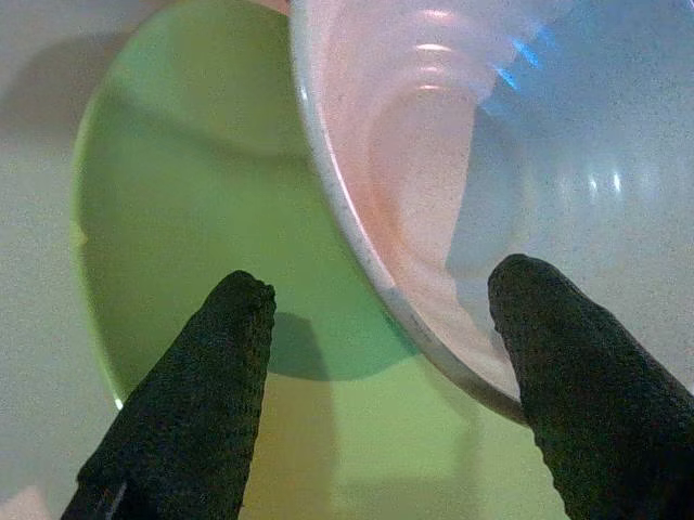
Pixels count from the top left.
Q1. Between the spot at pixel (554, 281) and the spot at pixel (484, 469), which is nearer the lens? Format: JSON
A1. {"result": "spot at pixel (554, 281)"}

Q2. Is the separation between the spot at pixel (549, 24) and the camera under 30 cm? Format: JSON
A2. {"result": true}

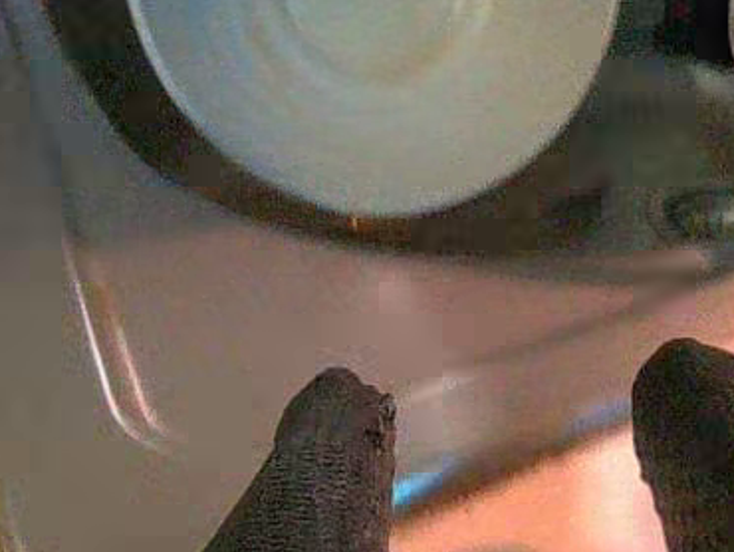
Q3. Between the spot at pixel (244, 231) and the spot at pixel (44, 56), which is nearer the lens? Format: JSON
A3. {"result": "spot at pixel (244, 231)"}

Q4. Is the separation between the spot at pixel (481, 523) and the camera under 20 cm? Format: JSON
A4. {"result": true}

